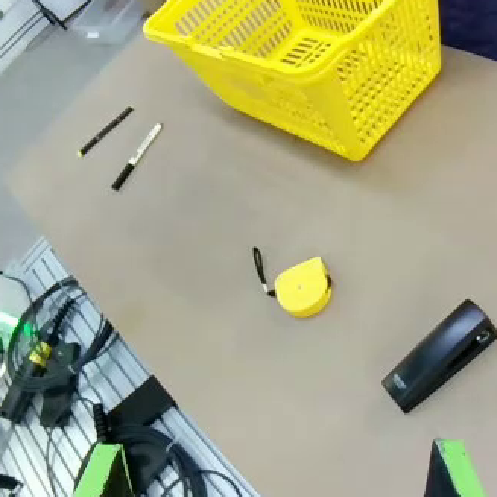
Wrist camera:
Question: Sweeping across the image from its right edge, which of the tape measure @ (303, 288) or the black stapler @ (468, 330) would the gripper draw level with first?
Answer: the black stapler

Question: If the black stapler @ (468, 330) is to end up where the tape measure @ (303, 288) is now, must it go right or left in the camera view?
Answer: left

